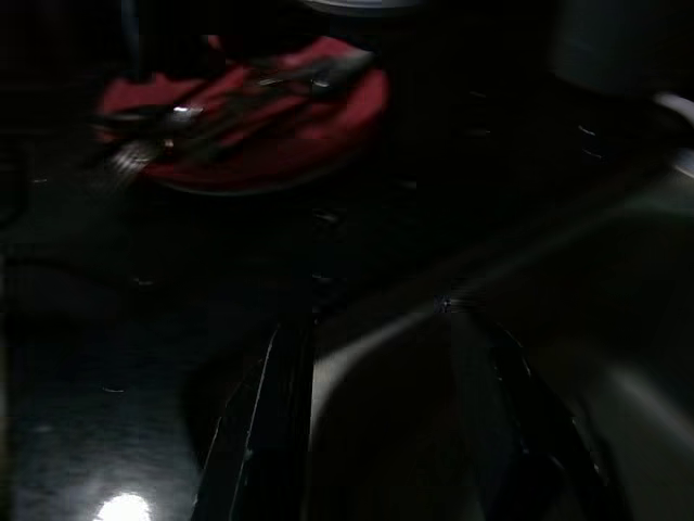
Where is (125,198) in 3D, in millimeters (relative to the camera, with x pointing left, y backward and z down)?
(140, -277, -34)

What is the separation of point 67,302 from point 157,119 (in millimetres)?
144

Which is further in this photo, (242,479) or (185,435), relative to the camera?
(185,435)

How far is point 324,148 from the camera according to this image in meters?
0.291

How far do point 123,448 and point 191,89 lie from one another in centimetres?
25.8

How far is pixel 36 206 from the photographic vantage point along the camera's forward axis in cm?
27.4

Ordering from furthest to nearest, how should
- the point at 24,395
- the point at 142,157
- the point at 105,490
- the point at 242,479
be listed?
the point at 142,157, the point at 24,395, the point at 105,490, the point at 242,479

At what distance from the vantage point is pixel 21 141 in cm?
31.8

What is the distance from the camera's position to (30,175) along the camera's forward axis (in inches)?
11.57

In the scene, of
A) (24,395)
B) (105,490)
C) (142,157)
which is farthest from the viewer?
(142,157)

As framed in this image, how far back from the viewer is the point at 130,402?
191mm

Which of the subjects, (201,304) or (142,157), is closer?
(201,304)

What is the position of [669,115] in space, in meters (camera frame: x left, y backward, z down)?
(-0.242, -0.329, -0.101)

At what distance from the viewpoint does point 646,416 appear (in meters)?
0.391

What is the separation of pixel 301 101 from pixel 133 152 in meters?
0.123

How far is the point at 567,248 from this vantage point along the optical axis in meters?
0.283

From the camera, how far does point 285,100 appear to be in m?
0.327

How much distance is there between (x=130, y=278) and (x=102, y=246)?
3.2 cm

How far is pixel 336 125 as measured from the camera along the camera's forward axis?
0.309m

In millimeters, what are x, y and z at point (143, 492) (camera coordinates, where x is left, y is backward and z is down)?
(78, -167, 92)

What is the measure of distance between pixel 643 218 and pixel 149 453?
0.328 m

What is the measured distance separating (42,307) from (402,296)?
0.619ft
